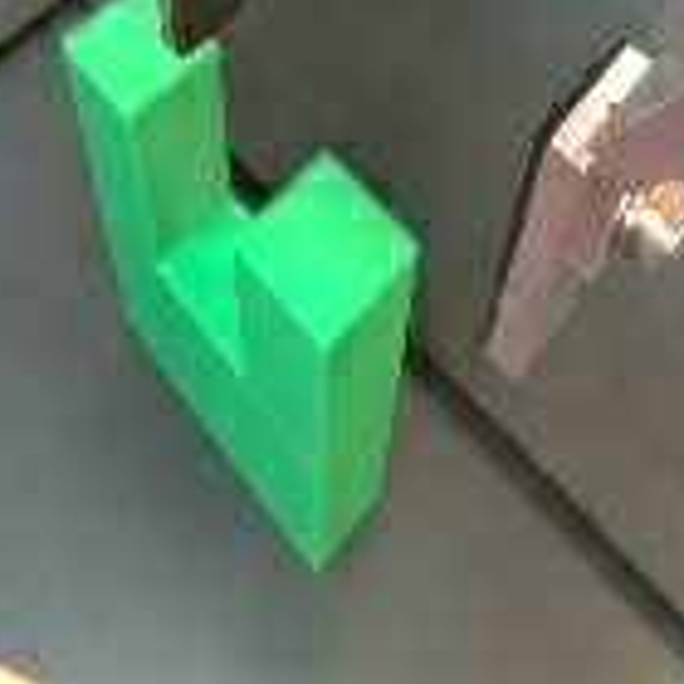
<question>Estimate the distance between the camera and point (168, 530).
Options: 1.05m | 0.25m | 0.12m | 0.51m</question>
<answer>0.25m</answer>
<question>Judge whether point (251, 100) lies more than 0.5m away from the camera.
Options: Yes | No</question>
<answer>No</answer>
<question>What's the camera depth reading for point (290, 324)?
Options: 0.17m | 0.48m | 0.28m</question>
<answer>0.17m</answer>
